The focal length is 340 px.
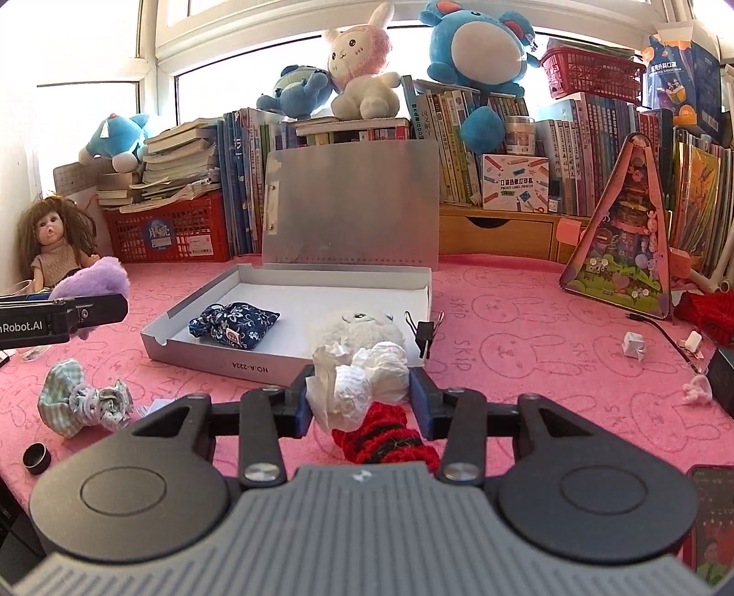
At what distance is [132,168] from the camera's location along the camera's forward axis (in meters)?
0.595

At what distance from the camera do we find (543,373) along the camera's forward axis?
0.932ft

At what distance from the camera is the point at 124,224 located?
2.204 ft

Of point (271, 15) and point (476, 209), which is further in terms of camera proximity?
point (271, 15)

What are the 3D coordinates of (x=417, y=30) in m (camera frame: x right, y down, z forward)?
(0.122, -0.583, 0.592)

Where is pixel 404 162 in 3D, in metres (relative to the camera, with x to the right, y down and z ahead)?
(0.069, -0.213, 0.531)

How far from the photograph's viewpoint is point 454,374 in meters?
0.298

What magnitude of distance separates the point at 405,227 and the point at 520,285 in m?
0.204

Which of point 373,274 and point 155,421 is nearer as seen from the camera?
point 155,421

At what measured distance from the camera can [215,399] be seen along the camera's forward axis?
27.1cm

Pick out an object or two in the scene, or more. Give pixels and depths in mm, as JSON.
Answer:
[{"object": "open grey box", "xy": [257, 362], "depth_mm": 283}]

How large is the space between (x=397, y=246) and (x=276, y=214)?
0.225 m

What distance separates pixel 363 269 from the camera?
47.0cm

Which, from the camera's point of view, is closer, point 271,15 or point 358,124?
point 358,124

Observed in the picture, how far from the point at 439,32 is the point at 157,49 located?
80.6 centimetres

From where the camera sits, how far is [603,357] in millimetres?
290

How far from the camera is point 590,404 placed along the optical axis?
0.774ft

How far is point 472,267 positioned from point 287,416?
1.626ft
